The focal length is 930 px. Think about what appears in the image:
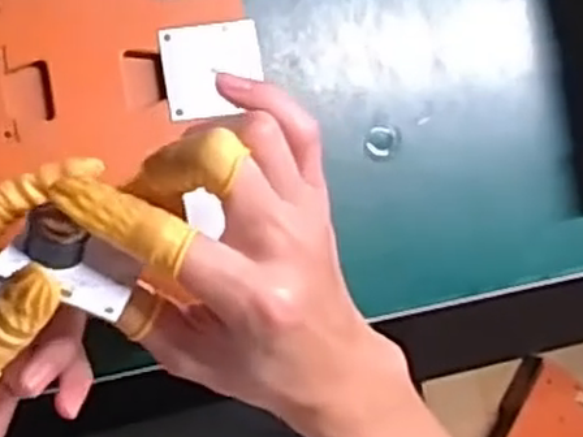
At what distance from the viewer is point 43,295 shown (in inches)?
11.81

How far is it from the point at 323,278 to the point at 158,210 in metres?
0.070

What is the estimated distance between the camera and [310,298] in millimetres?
337

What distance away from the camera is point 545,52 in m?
0.538

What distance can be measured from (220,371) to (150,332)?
3.0 cm

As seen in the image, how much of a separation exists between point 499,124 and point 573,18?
6.8 cm

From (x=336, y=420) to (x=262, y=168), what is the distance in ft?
0.398

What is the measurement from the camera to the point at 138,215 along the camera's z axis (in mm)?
314

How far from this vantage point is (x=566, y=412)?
0.872m

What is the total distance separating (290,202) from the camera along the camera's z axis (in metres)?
0.331

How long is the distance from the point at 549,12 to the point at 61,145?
0.939 ft

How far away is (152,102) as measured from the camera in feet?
1.424

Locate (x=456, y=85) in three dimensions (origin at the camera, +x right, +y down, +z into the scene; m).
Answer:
(0.087, -0.073, 0.516)

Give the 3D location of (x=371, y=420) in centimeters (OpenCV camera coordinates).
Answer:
(3.2, 8.3, 38.7)

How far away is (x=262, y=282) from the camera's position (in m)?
0.316

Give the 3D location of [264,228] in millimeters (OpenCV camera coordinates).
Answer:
(-10, 3, 318)

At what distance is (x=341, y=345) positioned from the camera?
0.370 meters
